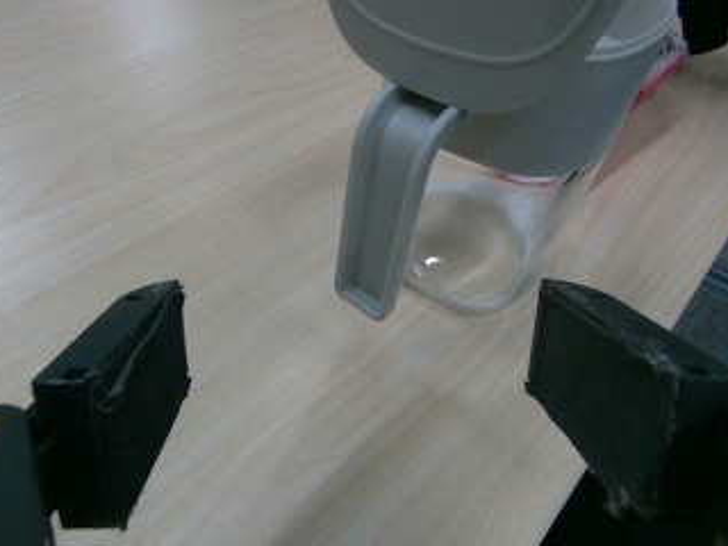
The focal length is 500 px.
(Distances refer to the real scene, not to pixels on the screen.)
the spot at (269,158)–the spot at (574,96) distance - 16.7 cm
the spot at (647,285) compared to the grey hinged lid at (474,39), nearer - The grey hinged lid at (474,39)
the spot at (726,83) → the grey hinged lid at (474,39) length - 36.8 cm
viewer distance to the spot at (233,246) - 21.3 cm
